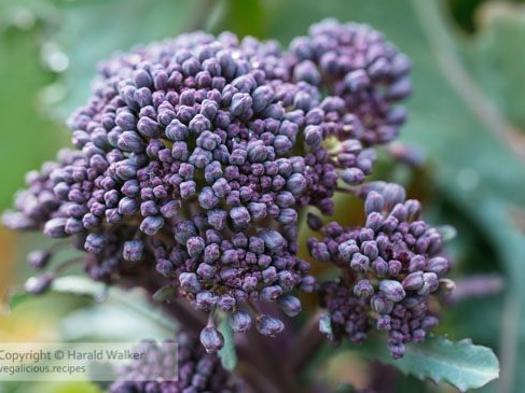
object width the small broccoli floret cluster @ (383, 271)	2.5 cm
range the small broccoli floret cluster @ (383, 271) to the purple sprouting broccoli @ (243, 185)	2.8 cm
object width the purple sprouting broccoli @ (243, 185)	7.3 cm
